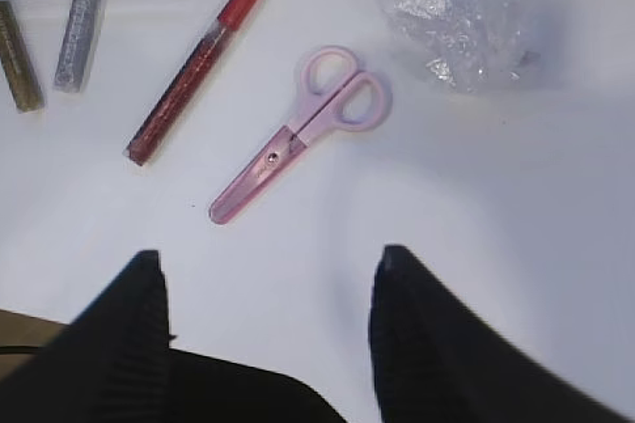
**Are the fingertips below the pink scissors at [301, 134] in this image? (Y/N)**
Y

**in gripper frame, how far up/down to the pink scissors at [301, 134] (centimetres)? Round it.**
down 8 cm

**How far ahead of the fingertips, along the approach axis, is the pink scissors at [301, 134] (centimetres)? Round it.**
about 23 cm

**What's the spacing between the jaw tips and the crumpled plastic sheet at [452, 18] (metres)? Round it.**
about 0.23 m

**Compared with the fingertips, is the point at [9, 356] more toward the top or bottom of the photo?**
bottom

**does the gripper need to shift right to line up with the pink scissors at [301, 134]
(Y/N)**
Y

